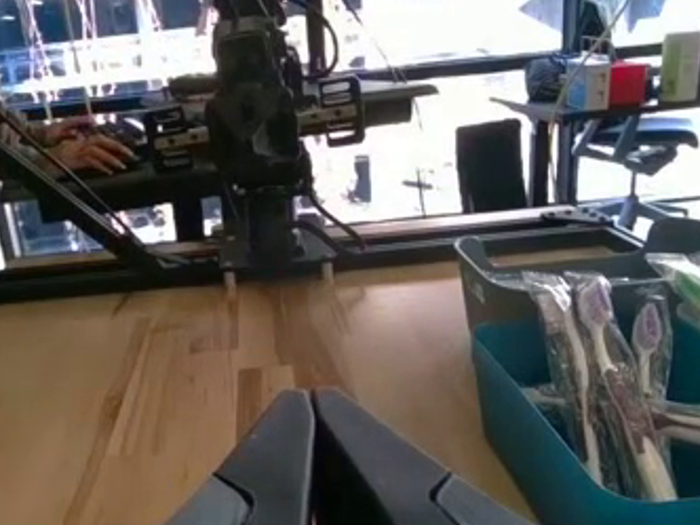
The photo places the spot at pixel (399, 483) at a depth of 2.9 inches.
The spot at pixel (690, 296) appears at a camera distance of 17.2 inches.
Measured from the camera, the spot at pixel (551, 15) is 145.8 inches away.
Measured from the camera, the spot at pixel (285, 500) is 2.6 inches away.
Relative to the camera, the spot at pixel (511, 222) sits at a depth of 34.0 inches.
